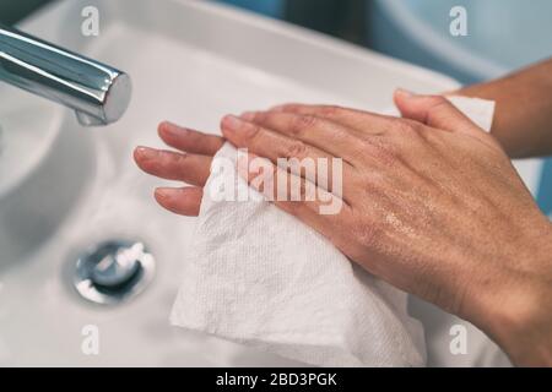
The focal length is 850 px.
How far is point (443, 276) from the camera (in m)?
0.51
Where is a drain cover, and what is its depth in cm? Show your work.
Pixel: (113, 271)
Opposite edges: (74, 284), (153, 259)
Apparent size = sqrt((153 - 74)^2 + (284 - 259)^2) = 83 px
Actual size ≈ 6.1 cm
Depth = focal length * actual size / apparent size = 850 * 6.1 / 83 = 62.5 cm
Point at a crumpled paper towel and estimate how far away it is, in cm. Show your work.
Pixel: (293, 286)
Opposite edges: (185, 261), (418, 322)
Apparent size = sqrt((418 - 185)^2 + (322 - 261)^2) = 241 px
Actual size ≈ 14.6 cm
Depth = focal length * actual size / apparent size = 850 * 14.6 / 241 = 51.5 cm
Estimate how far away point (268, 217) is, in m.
0.53
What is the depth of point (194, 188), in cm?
55.9
